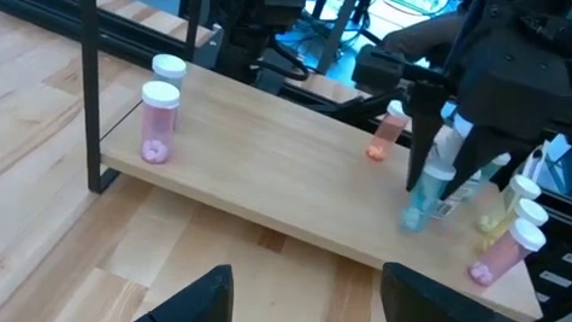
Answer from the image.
which direction does the blue vial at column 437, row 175 need to be dragged to reach the white cap at column 159, row 91, right or left?
=> left
If someone slid the white cap at column 159, row 91 over to the blue vial, would it travel up or down in the frame?
=> down
